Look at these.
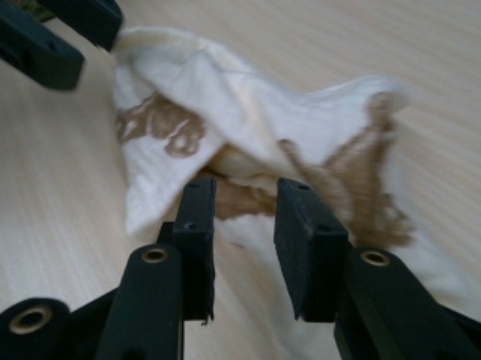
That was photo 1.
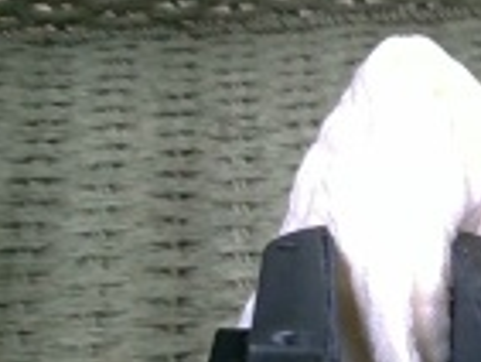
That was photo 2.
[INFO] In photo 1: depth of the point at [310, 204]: 83mm
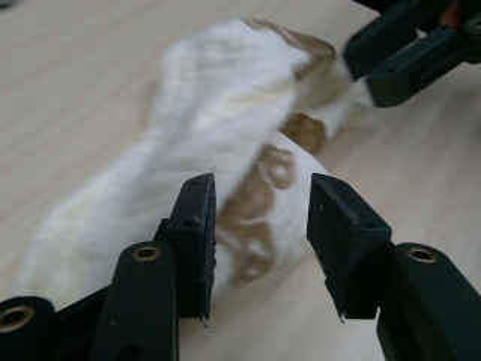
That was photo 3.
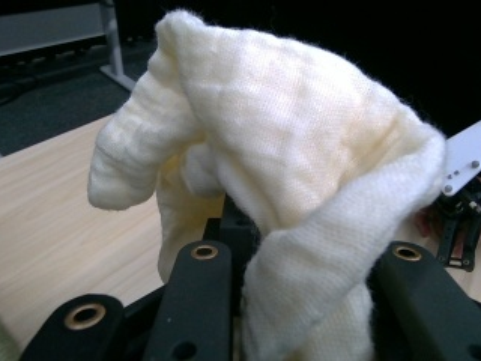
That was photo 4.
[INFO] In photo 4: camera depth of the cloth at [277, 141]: 71mm
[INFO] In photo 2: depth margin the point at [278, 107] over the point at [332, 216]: 195mm
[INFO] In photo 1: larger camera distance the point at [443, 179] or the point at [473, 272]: The point at [443, 179]
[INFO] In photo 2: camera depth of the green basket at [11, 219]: 266mm
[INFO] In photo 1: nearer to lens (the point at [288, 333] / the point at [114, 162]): The point at [288, 333]
